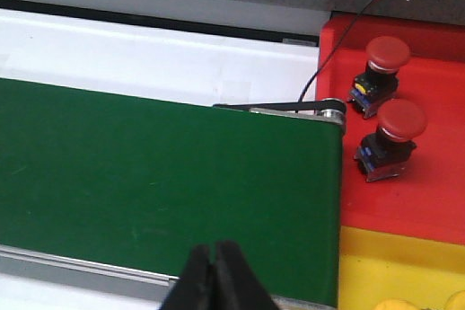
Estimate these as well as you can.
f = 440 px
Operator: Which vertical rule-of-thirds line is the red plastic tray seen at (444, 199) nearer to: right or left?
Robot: Right.
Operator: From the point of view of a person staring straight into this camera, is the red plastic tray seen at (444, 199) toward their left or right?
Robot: Left.
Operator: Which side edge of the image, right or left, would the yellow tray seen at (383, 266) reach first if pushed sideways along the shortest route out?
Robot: Right.
